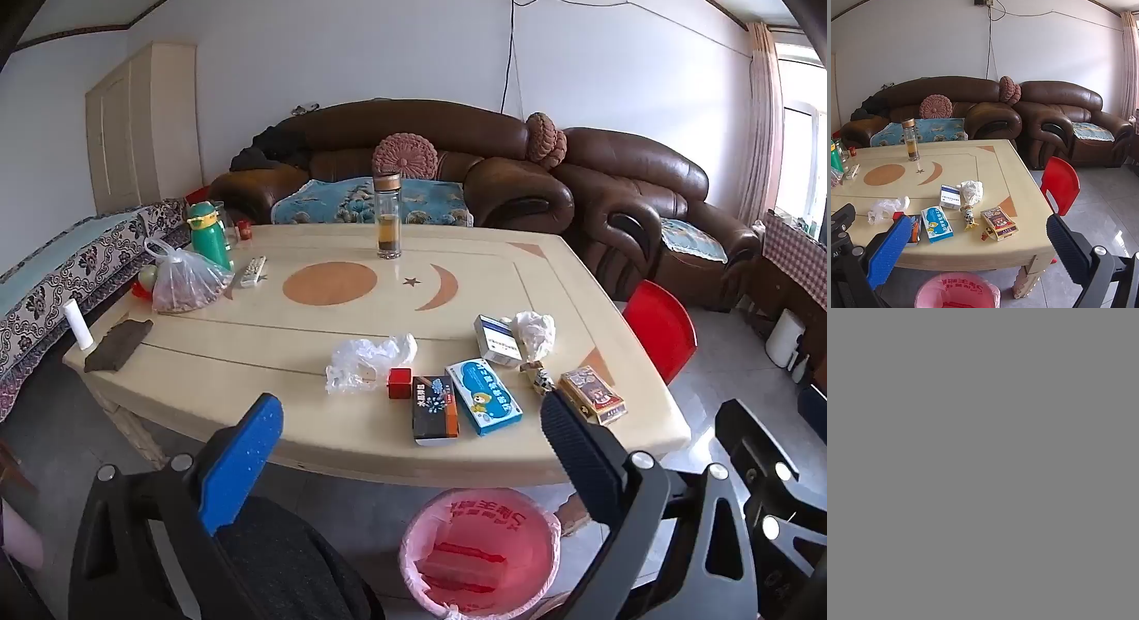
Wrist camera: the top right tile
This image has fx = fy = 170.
**What is the distance between the camera and the red chair at (1061, 184)?**
approx. 698 mm

**Identify the one closer to the camera: the white-blue box at (950, 196) or the cow-print wrapper at (968, 217).**
the cow-print wrapper

**Of the two, point (1097, 72) and the white wad at (972, 191), which is closest to the camera?**
the white wad at (972, 191)

**What's the as-the-crow-flies distance from the red chair at (1061, 184) to the white wad at (972, 191)?**
approx. 429 mm

**Tell me how far into the scene the light blue box at (936, 224) sits, measured from the camera.**
approx. 389 mm

**For my depth test, please say which of the gold card box at (999, 221) and point (899, 178) is the farther object.**
point (899, 178)

**From the camera's point of view, which is nearer: point (1054, 143) or point (1061, 196)?**
point (1061, 196)

